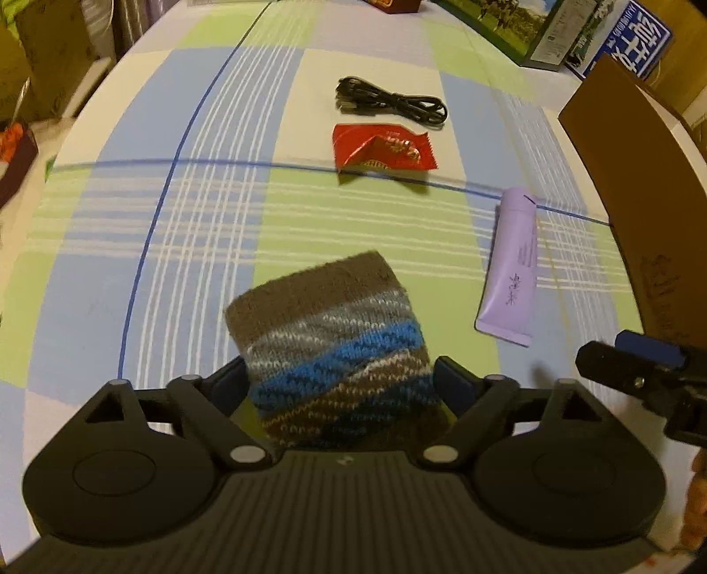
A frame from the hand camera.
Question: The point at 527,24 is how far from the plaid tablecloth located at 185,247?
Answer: 49.5cm

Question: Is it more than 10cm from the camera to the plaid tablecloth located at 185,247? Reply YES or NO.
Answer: YES

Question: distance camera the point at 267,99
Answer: 23.5cm

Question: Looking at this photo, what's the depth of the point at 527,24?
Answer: 29.6cm

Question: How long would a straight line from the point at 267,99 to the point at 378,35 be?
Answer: 19.1cm

